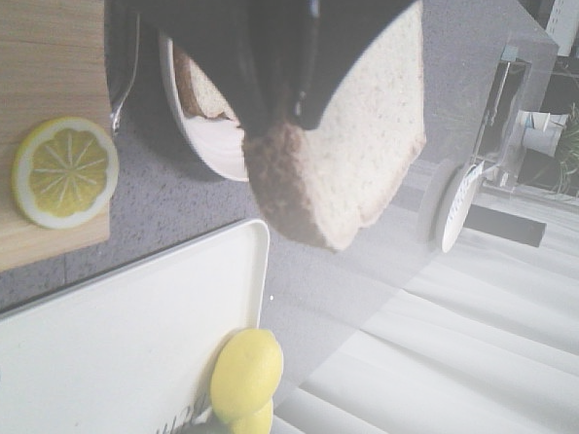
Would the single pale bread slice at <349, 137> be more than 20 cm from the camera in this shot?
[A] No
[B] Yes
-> [A] No
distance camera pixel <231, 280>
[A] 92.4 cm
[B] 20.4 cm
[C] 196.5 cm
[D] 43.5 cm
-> [D] 43.5 cm
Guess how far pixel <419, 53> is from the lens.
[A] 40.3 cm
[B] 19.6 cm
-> [B] 19.6 cm
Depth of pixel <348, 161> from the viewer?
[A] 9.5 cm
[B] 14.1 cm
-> [B] 14.1 cm
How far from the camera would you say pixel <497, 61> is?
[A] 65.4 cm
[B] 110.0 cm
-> [B] 110.0 cm
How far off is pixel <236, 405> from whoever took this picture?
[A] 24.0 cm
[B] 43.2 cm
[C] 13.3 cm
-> [B] 43.2 cm
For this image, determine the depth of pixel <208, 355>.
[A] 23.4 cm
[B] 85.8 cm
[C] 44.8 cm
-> [C] 44.8 cm
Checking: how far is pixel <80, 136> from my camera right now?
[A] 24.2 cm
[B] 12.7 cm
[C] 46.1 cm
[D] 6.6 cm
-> [A] 24.2 cm
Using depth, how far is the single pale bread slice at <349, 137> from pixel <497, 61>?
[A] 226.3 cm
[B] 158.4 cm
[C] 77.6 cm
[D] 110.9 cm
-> [D] 110.9 cm
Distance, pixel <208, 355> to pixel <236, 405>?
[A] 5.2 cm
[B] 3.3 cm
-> [A] 5.2 cm
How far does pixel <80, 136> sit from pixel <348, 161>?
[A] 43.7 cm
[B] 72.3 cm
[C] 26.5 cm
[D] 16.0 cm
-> [D] 16.0 cm
